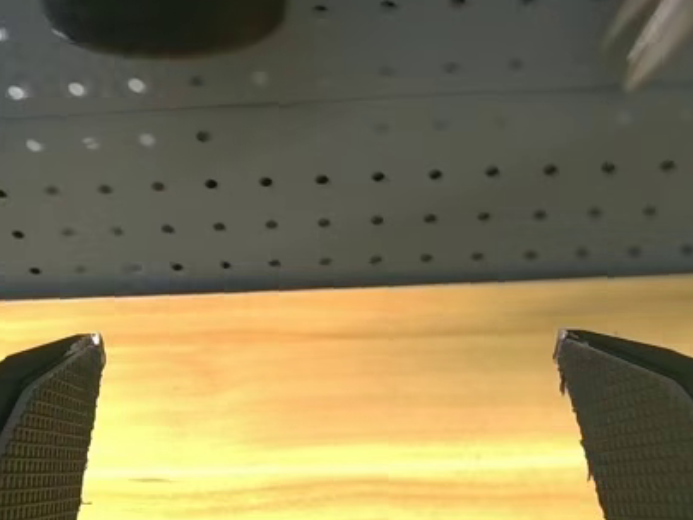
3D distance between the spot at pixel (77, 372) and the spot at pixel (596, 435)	7.3 cm.
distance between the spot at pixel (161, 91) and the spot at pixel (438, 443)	17.4 cm.
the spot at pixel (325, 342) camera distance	29.8 cm.
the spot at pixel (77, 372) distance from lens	8.7 cm.
